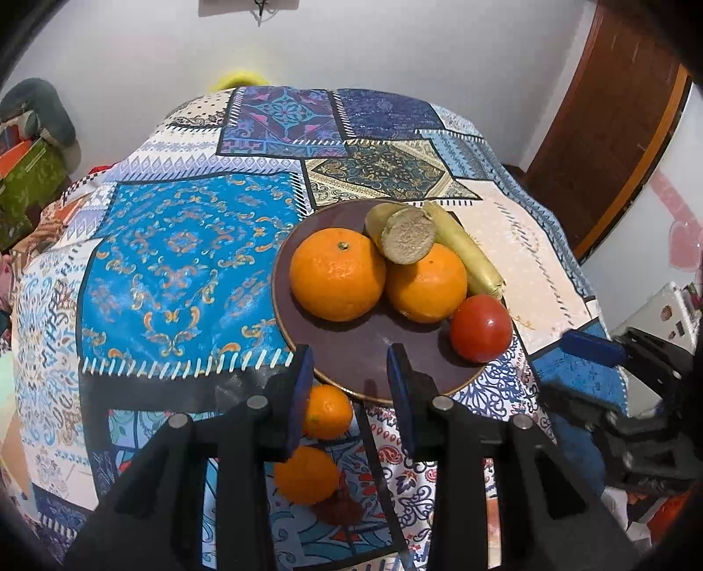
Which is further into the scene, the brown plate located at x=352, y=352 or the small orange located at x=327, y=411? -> The brown plate.
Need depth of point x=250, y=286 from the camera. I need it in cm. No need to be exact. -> Roughly 20 cm.
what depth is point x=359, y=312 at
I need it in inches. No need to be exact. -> Roughly 7 in.
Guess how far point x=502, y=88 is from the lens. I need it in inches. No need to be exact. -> Roughly 46 in.
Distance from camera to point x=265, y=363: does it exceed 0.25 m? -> No.
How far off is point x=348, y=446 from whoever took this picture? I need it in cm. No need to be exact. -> Roughly 15 cm.
